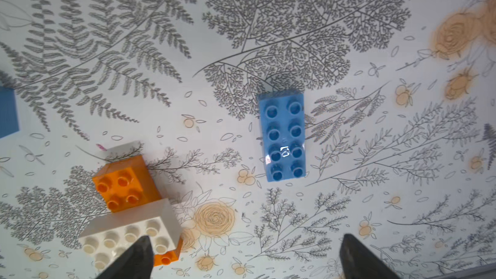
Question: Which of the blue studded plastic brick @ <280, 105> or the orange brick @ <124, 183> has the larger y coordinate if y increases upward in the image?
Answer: the blue studded plastic brick

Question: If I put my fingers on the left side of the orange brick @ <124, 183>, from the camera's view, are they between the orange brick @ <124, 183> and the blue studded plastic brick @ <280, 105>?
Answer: no

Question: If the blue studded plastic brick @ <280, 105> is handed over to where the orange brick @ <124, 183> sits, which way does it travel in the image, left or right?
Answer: left

